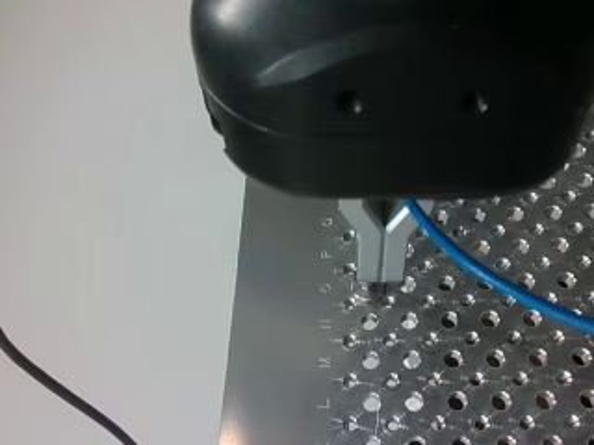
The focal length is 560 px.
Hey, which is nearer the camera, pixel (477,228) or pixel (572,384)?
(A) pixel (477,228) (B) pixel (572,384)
(B)
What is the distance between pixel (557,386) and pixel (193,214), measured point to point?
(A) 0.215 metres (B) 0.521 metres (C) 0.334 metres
(A)
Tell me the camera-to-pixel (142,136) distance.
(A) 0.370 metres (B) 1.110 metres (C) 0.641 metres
(A)
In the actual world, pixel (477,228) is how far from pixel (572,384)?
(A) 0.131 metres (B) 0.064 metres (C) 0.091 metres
(C)
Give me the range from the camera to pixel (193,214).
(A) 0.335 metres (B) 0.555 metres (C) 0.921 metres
(A)
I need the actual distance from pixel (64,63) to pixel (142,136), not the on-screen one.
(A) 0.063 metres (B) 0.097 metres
(B)
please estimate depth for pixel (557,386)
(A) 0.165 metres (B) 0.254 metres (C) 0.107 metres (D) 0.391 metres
(B)
